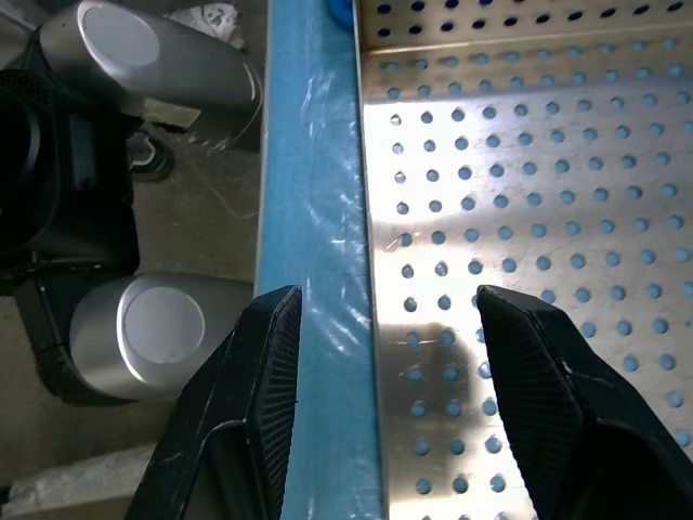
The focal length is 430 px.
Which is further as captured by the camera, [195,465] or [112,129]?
[112,129]

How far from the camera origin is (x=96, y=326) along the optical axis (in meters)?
0.288

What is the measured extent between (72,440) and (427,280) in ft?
3.121

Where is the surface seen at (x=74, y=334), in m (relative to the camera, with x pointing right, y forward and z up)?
(-0.183, 0.292, -0.050)

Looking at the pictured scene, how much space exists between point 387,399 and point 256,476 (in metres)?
0.094

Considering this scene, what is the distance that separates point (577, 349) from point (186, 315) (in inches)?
11.31

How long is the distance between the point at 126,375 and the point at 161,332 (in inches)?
1.41

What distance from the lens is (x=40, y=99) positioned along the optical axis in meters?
0.283

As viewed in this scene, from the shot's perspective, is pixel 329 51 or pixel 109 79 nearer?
pixel 329 51

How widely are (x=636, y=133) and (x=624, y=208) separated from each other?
35 mm

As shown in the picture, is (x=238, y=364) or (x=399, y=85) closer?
(x=238, y=364)

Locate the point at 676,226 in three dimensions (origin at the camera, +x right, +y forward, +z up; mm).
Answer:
(130, 161, 14)

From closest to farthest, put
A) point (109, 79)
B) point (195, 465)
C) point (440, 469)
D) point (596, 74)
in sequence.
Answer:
point (195, 465)
point (440, 469)
point (596, 74)
point (109, 79)

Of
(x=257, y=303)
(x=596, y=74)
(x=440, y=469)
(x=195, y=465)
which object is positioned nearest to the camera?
(x=195, y=465)

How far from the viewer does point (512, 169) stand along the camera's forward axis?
17.2 cm

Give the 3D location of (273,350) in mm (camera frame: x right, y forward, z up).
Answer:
(-11, 74, -15)

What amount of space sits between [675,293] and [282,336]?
15.7cm

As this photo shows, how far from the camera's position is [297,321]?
0.097 m

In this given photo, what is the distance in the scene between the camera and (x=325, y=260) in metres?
0.177

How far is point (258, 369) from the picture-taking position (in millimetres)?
69

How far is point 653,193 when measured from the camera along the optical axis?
6.47 inches

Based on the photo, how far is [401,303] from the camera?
16.2cm

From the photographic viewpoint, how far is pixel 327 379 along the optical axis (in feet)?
0.533
